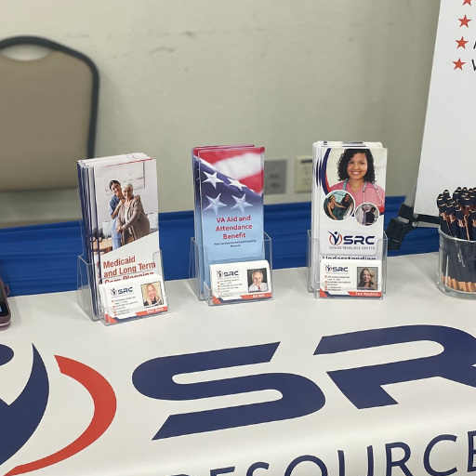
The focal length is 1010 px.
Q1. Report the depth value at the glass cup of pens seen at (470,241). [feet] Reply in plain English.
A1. The z-distance from the camera to the glass cup of pens seen at (470,241) is 4.5 ft.

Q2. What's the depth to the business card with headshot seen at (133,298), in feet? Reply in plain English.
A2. The camera is separated from the business card with headshot seen at (133,298) by 4.4 ft.

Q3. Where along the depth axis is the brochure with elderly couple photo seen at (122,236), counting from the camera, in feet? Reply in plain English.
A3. The estimated depth of the brochure with elderly couple photo seen at (122,236) from the camera is 4.3 ft.

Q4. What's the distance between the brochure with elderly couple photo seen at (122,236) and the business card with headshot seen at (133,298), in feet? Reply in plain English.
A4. Between the brochure with elderly couple photo seen at (122,236) and the business card with headshot seen at (133,298), the distance is 0.3 ft.

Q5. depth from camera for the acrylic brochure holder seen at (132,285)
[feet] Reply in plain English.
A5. The acrylic brochure holder seen at (132,285) lies at roughly 4.4 ft from the camera.

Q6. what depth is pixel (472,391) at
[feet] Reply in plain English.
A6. From the lens, pixel (472,391) is about 3.9 ft away.

